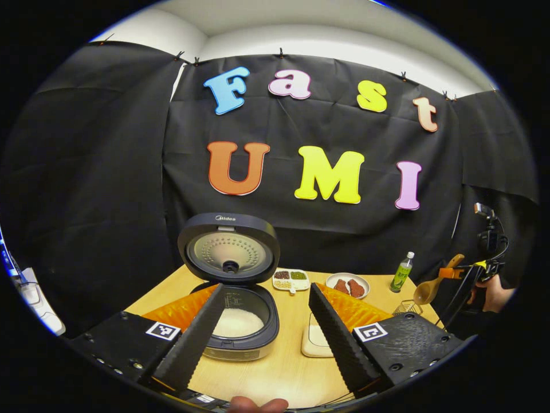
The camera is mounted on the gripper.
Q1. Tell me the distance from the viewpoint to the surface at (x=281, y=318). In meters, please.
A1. 0.460m

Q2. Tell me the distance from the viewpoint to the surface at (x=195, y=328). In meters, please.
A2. 0.072m

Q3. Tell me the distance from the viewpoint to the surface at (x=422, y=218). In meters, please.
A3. 0.738m

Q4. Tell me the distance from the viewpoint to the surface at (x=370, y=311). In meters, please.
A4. 0.086m

